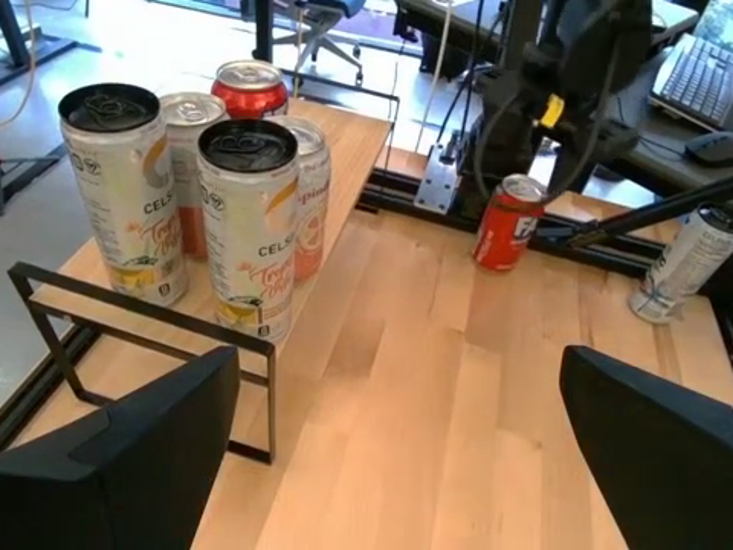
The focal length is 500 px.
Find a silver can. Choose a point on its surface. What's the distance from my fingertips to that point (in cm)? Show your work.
Where the fingertips would meet: pixel (395, 366), depth ≈ 11.0 cm
Silver can: pixel (713, 231), depth ≈ 53.2 cm
Forward = object depth - fingertip depth = 53.2 - 11.0 = 42.2 cm
Right of the fingertips ≈ 38.6 cm
Down from the fingertips ≈ -7.2 cm
Distance = sqrt(forward^2 + right^2 + down^2) = sqrt(42.2^2 + 38.6^2 + (-7.2)^2) = 57.6 cm
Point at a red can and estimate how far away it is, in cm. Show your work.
Location: (509, 220)
Edge pixels: (488, 267), (529, 178)
Apparent size = sqrt((529 - 488)^2 + (267 - 178)^2) = 98 px
True size ≈ 12.5 cm
Distance = focal length * true size / apparent size = 500 * 12.5 / 98 = 63.8 cm
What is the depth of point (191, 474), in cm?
8.4
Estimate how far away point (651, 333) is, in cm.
62.4
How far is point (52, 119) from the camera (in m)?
2.362
